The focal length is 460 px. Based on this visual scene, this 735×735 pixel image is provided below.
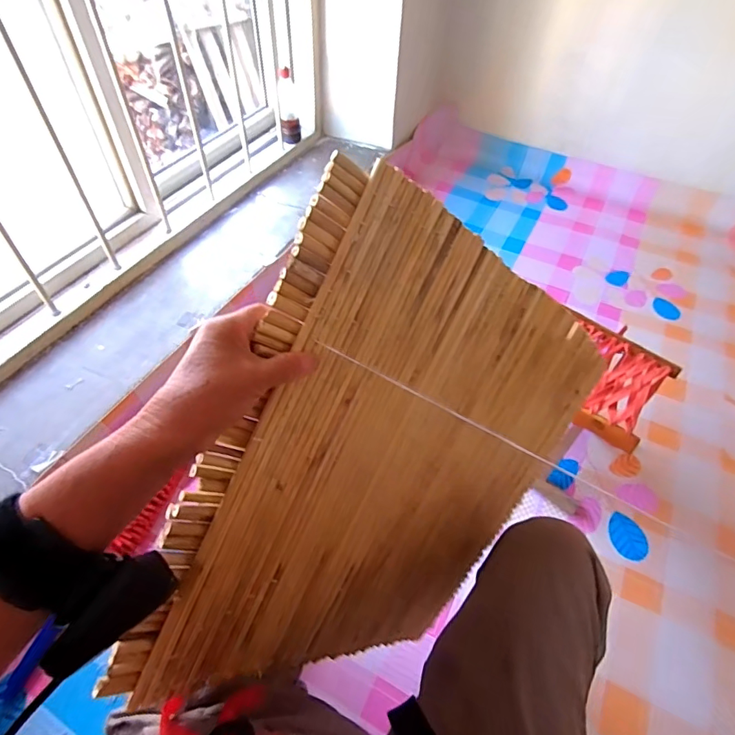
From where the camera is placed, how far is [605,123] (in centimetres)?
144.7

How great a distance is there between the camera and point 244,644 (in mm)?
399

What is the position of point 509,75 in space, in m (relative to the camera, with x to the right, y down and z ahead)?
(0.450, -0.928, 1.451)

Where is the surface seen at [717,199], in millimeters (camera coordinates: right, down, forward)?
(1128, -542, 1472)

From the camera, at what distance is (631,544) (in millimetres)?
857

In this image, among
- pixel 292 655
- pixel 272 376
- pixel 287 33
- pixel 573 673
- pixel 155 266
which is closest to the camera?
pixel 272 376

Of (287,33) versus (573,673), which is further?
(287,33)

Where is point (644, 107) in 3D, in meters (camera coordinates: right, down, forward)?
(0.850, -0.797, 1.401)

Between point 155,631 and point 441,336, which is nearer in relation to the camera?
point 155,631

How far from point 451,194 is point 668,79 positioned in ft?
2.27

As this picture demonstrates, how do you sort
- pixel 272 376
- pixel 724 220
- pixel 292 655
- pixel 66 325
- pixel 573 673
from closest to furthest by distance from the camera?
1. pixel 272 376
2. pixel 573 673
3. pixel 292 655
4. pixel 66 325
5. pixel 724 220

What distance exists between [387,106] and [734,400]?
1.18 meters

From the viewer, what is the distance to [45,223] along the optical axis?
874mm

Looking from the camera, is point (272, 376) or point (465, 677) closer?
point (272, 376)

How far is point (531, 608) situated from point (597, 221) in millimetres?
1361

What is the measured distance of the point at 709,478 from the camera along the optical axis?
908mm

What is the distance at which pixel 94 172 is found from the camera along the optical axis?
0.98 metres

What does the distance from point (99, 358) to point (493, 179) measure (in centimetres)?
129.7

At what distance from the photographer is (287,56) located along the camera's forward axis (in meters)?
1.25

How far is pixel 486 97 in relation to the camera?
1524 mm

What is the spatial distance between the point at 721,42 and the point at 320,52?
1110 millimetres

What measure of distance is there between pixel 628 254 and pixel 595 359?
3.236 ft

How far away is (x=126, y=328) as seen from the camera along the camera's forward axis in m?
1.02
